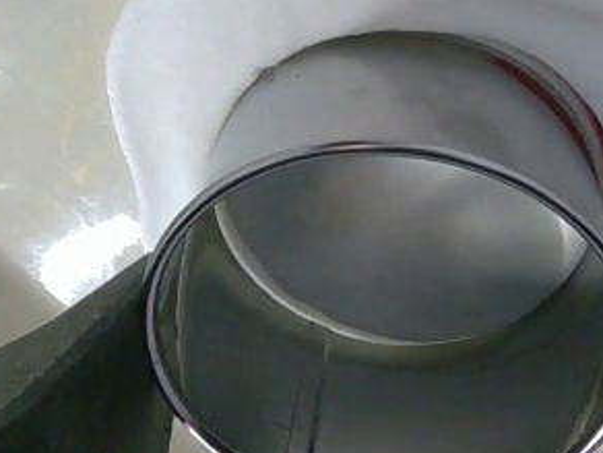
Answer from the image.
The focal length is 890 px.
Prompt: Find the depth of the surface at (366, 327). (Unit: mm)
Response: The camera is 161 millimeters from the surface at (366, 327).

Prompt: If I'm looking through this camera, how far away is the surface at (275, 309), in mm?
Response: Depth: 159 millimeters.

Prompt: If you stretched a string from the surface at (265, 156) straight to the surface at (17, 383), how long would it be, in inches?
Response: My estimate is 1.8 inches.

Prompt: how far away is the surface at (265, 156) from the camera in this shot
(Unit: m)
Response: Approximately 0.121 meters.

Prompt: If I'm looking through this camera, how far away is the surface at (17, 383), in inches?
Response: Somewhere near 3.6 inches.

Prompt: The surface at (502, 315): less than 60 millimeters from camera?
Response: no

